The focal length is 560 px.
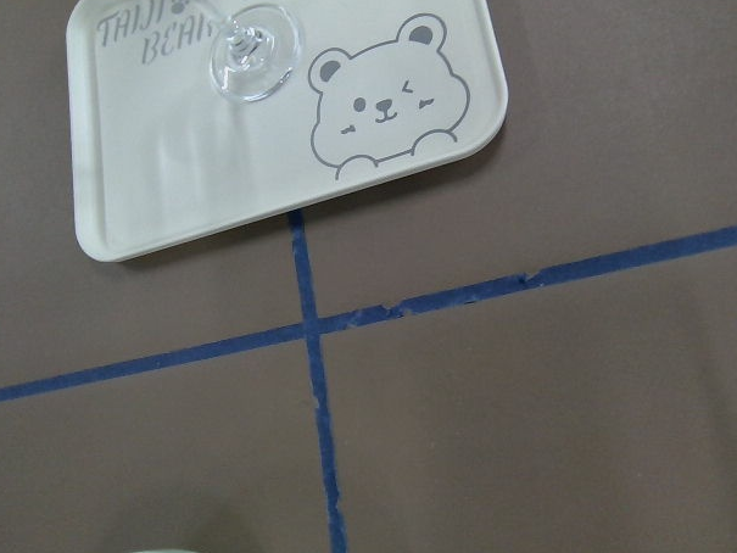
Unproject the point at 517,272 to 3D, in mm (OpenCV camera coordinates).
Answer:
(82, -2, 310)

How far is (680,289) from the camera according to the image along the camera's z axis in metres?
0.281

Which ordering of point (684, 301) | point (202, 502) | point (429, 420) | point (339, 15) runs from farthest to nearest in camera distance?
point (339, 15) > point (202, 502) > point (429, 420) > point (684, 301)

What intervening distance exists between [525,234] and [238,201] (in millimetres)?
188

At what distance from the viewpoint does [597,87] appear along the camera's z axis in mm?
311

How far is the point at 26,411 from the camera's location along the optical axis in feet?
1.357

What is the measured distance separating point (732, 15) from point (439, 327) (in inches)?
8.96

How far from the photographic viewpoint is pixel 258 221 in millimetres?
373

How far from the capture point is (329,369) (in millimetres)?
338

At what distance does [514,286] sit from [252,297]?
0.165 meters

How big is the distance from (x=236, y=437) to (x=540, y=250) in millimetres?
215

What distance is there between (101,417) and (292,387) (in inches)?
5.81

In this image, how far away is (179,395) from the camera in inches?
14.61

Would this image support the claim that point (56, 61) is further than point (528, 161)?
Yes

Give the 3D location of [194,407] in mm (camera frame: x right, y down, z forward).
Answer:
(-113, 85, 366)

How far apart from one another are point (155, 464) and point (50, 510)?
3.67 inches

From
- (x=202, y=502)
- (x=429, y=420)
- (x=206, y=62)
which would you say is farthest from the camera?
(x=206, y=62)

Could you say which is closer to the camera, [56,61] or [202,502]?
[202,502]

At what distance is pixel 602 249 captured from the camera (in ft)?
0.973

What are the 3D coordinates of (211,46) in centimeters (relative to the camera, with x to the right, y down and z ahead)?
(-11.2, -16.5, 40.6)

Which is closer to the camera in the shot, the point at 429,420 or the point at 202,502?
the point at 429,420

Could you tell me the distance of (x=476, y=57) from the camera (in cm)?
33.6

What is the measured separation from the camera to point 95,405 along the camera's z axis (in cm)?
39.3
